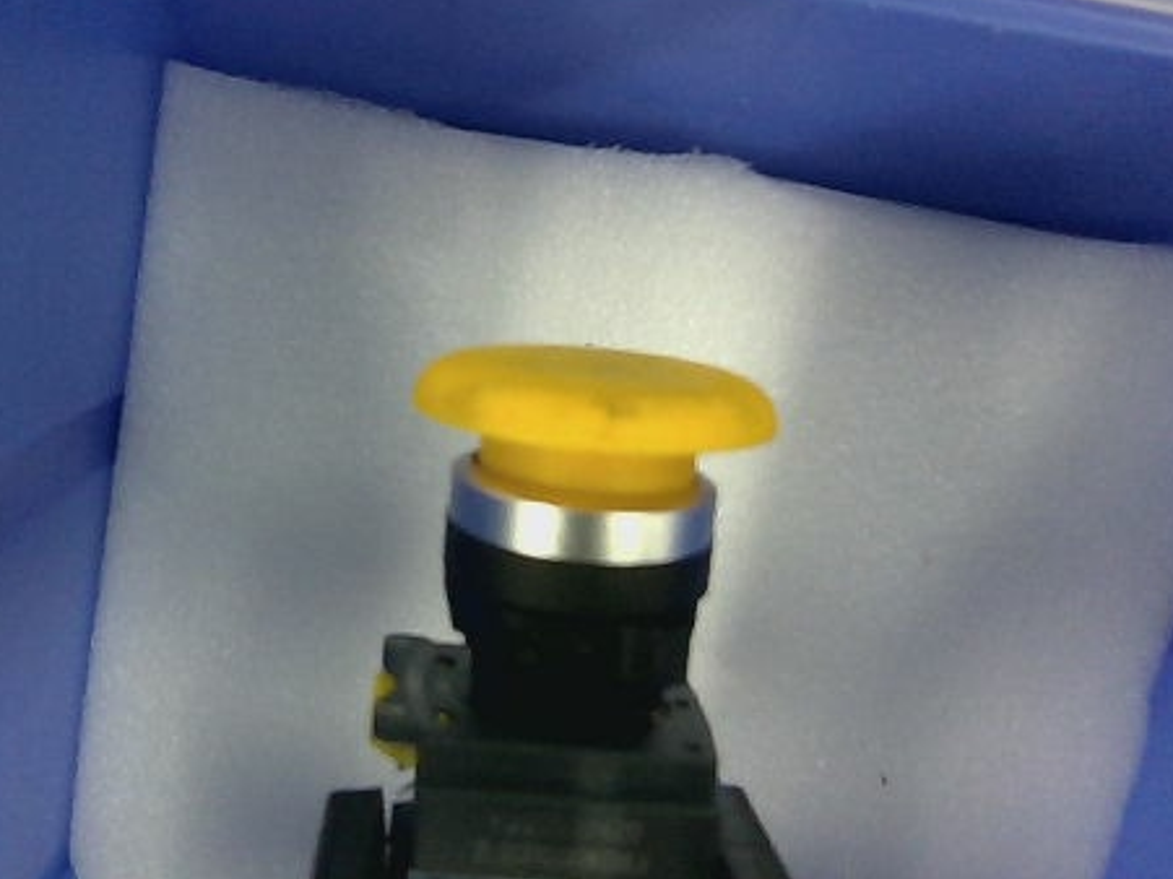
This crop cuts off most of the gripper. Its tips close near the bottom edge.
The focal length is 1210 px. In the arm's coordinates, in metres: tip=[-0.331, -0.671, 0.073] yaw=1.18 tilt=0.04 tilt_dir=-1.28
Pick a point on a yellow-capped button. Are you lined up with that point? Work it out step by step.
Yellow-capped button: pixel (586, 425)
Where the gripper would land: (534, 862)
Gap right in the picture ≈ 0.005 m
Gap up in the picture ≈ 0.062 m
Picture right, in the arm's axes = (cos(yaw), sin(yaw)) = (cos(1.18), sin(1.18)) = (0.381, 0.925)
Picture up, in the arm's axes = (-sin(yaw), cos(yaw)) = (-0.925, 0.381)
Move = gap right × picture right + gap up × picture up = 0.005 × (0.381, 0.925) + 0.062 × (-0.925, 0.381) = (-0.055, 0.028) m
Target = tip + move = (-0.331, -0.671) + (-0.055, 0.028) = (-0.386, -0.643) m
Length of the move = √((-0.055)² + 0.028²) = 0.062 m
Lined up (within 0.02 m)? 0.062 ≥ 0.02, so no
